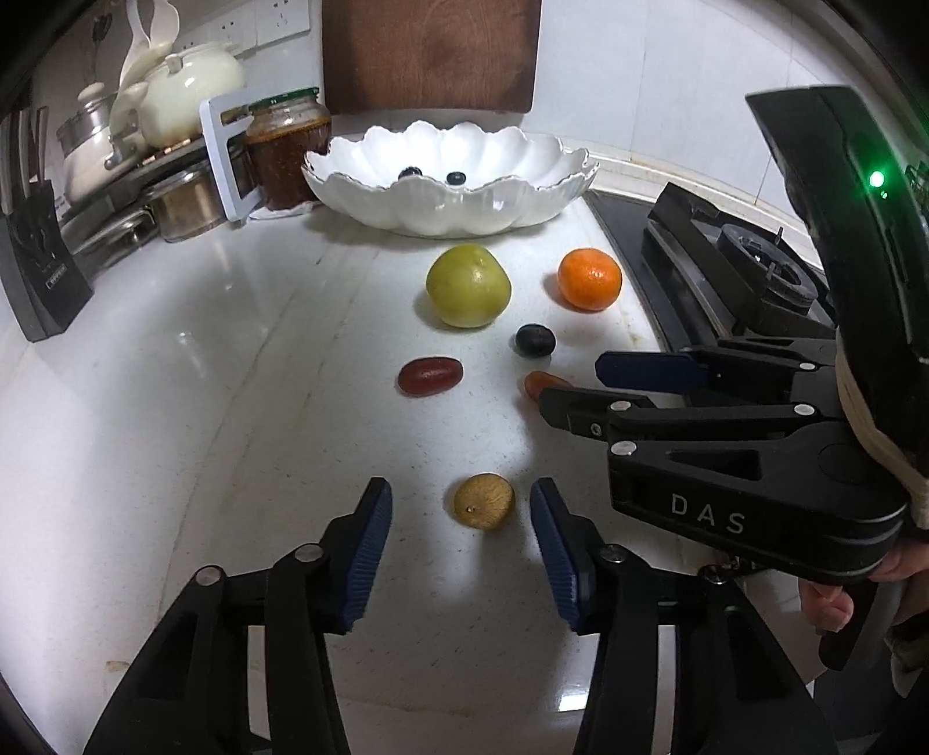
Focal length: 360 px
Find which of the jar and the green apple lies farther from the camera.

jar

Is the breadth of the green apple smaller than 10 cm? (yes/no)

yes

Across, is the tan longan bigger than 1 cm? (yes/no)

yes

Tell me how wide the red grape is. Measure in cm. Leave out the unit.

1.9

Say which is more distant from the camera: the white scalloped bowl or the dark berry.

white scalloped bowl

How wide is the dark berry from the gripper's point of view (cm)? Leave out the unit.

2.4

how long is the thing, the red grape
Measure in cm. Leave out the unit.

3.3

